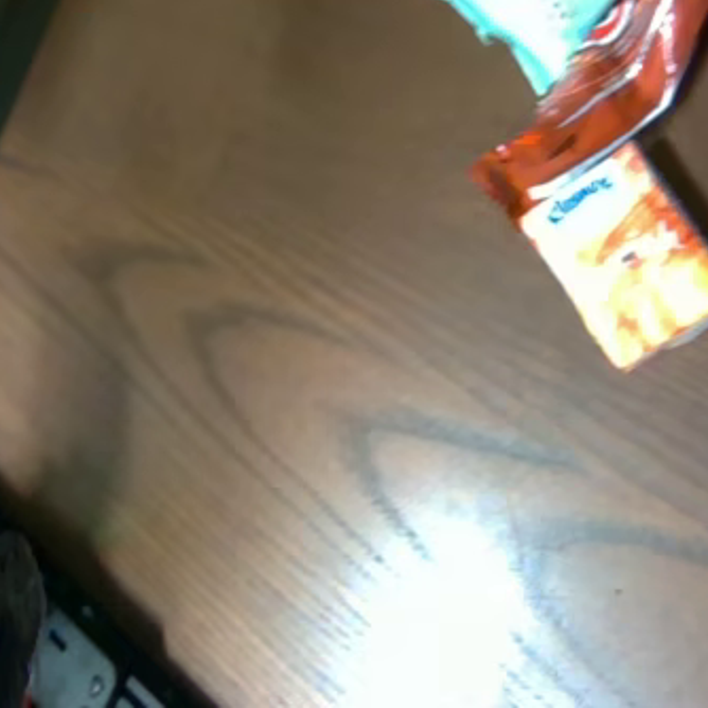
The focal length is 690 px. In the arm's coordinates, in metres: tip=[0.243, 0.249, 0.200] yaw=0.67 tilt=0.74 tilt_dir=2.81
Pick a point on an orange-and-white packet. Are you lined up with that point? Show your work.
Orange-and-white packet: pixel (651, 285)
Going straight down, the gripper lands at: (594, 492)
Error right in the image ≈ 0.029 m
Error up in the image ≈ 0.077 m
Image right, in the arm's axes = (cos(yaw), sin(yaw)) = (cos(0.67), sin(0.67)) = (0.784, 0.621)
Image up, in the arm's axes = (-sin(yaw), cos(yaw)) = (-0.621, 0.784)
Move = error right × image right + error up × image up = 0.029 × (0.784, 0.621) + 0.077 × (-0.621, 0.784) = (-0.025, 0.078) m
Target = tip + move = (0.243, 0.249) + (-0.025, 0.078) = (0.218, 0.327) m
Length of the move = √((-0.025)² + 0.078²) = 0.082 m
Lined up (within 0.02 m)? 0.082 ≥ 0.02, so no
